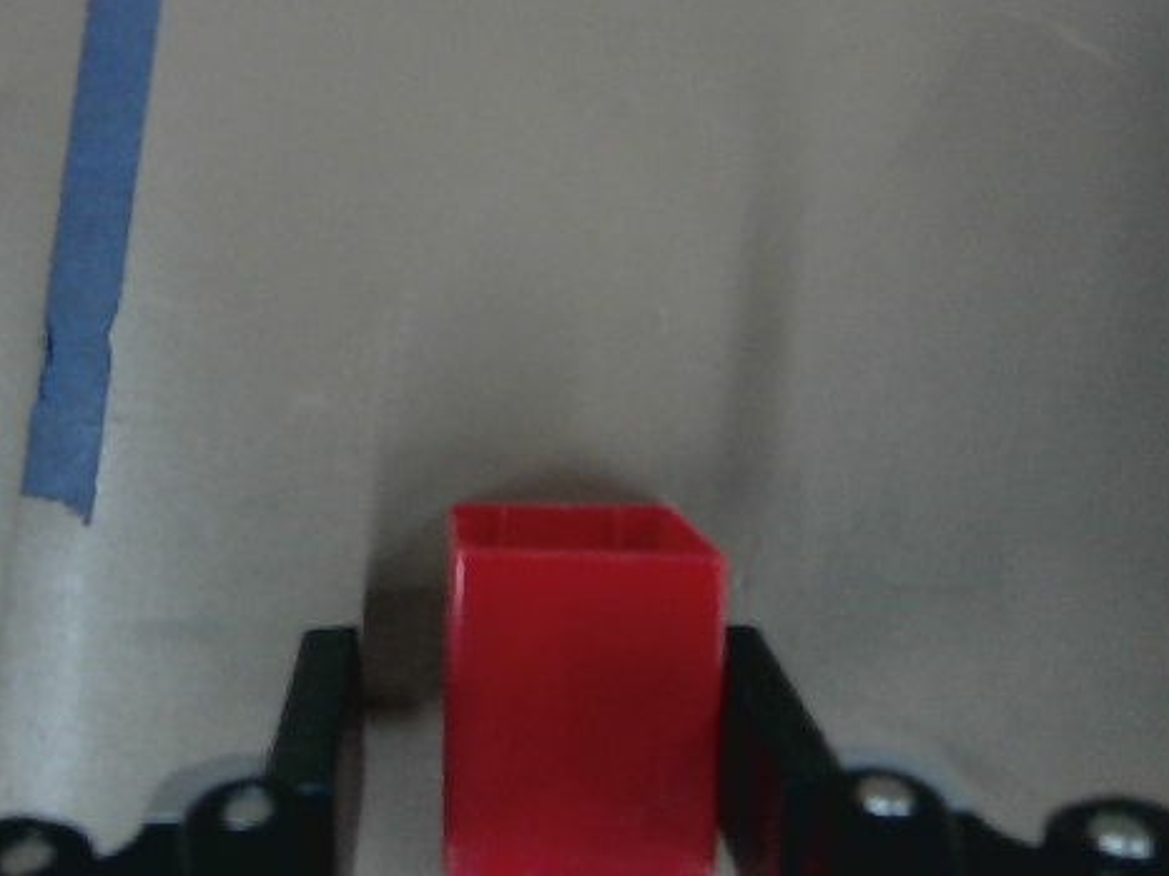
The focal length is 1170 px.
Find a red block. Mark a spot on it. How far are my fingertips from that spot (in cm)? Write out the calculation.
Where the fingertips would meet: at (529, 693), depth ≈ 16.0 cm
Red block: at (585, 611), depth ≈ 13.0 cm
Ahead = object depth - fingertip depth = 13.0 - 16.0 = -3.0 cm
Right of the fingertips ≈ 0.4 cm
Down from the fingertips ≈ -2.0 cm
Total distance = sqrt(ahead^2 + right^2 + down^2) = sqrt((-3.0)^2 + 0.4^2 + (-2.0)^2) = 3.6 cm
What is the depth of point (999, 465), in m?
0.165
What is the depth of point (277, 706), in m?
0.164
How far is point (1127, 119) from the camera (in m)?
0.166
